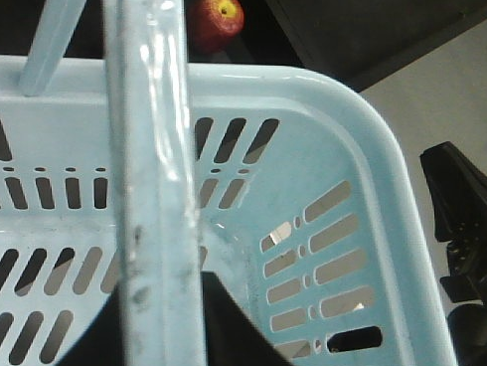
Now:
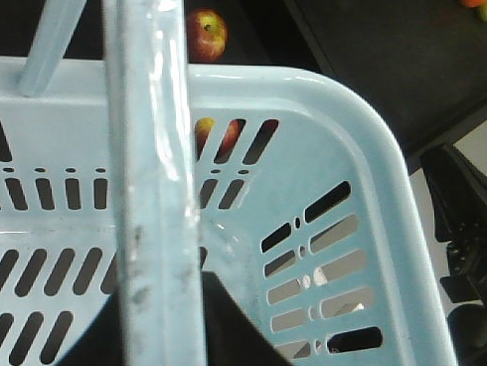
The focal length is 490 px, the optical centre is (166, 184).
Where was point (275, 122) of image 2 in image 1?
moved
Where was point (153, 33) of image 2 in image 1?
moved
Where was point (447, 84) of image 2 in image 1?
[402, 18]
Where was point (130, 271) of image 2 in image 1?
moved
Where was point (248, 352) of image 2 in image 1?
on the gripper
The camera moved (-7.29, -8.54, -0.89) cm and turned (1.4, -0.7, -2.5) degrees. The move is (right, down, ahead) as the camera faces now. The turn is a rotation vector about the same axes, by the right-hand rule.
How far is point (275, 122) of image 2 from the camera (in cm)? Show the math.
Match in image 1: it moved, so can't triangulate
Estimated depth ~ 23.2 cm
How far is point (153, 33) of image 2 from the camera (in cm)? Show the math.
Match in image 1: it moved, so can't triangulate
Estimated depth ~ 9.0 cm
